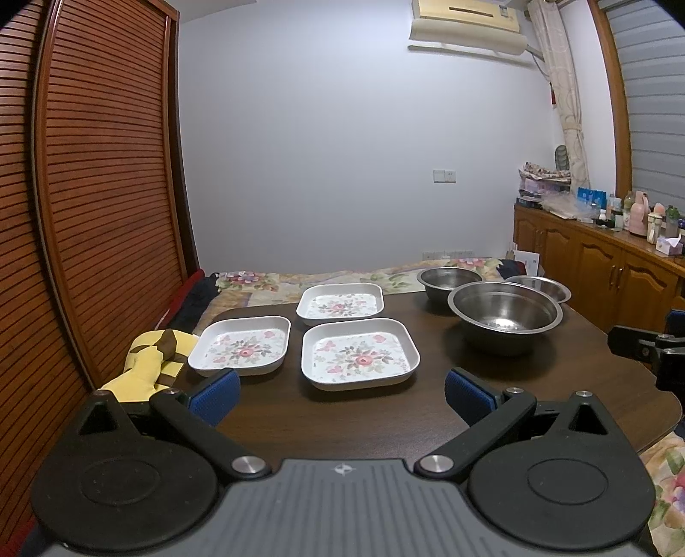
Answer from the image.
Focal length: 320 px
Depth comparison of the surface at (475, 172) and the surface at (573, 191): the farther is the surface at (475, 172).
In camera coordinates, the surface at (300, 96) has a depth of 1.8 m.
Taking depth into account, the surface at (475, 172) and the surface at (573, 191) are 0.7 m apart.
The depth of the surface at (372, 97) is 1.8 m.
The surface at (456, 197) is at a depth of 2.1 m.
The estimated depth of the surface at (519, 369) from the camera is 0.4 m.
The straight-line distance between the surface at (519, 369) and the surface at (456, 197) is 2.0 m.
